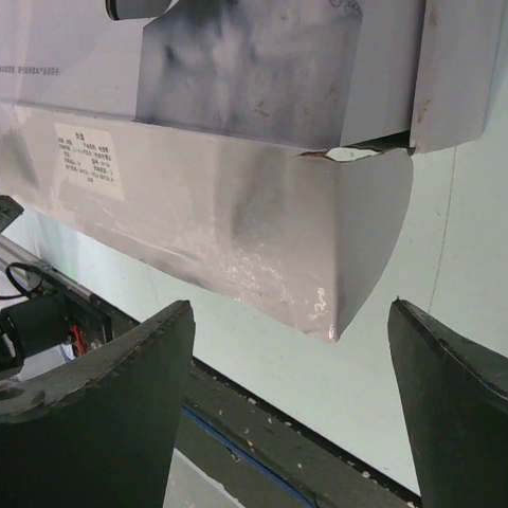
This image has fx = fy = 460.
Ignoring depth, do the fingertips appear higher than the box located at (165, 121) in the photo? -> No.
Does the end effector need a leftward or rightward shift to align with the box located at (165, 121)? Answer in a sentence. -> I'm going with left.
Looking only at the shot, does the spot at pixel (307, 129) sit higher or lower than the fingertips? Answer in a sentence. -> The spot at pixel (307, 129) is higher in the shot.
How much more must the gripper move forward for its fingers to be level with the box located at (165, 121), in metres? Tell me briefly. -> 0.050 m.
